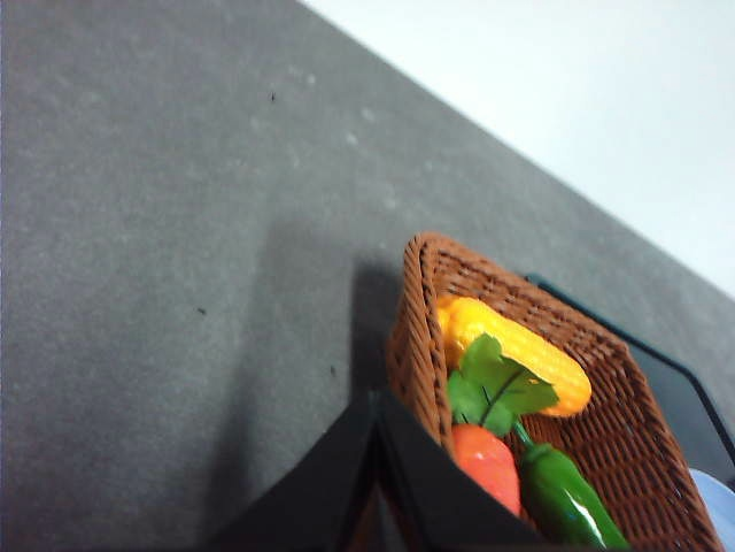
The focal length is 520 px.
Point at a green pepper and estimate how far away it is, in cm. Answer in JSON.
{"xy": [557, 497], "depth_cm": 26.3}
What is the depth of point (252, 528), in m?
0.071
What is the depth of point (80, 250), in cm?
23.7
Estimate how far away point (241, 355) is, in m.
0.253
